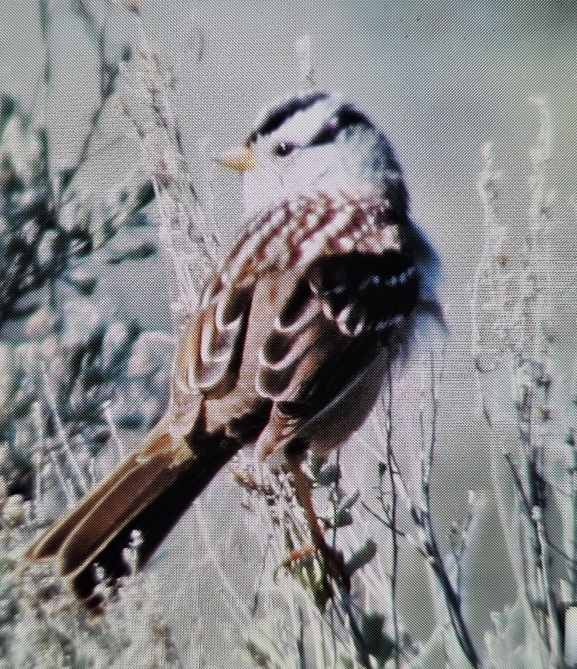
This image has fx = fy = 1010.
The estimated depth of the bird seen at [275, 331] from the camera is 25 centimeters.
